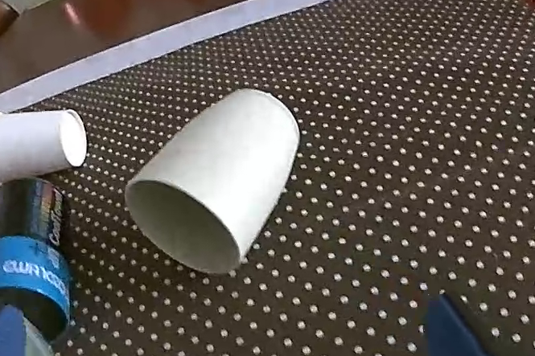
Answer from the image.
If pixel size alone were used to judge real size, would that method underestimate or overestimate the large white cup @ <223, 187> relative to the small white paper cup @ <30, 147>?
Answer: overestimate
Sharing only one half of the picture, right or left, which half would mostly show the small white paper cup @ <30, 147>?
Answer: left
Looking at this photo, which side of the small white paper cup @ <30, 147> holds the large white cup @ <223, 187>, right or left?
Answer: right
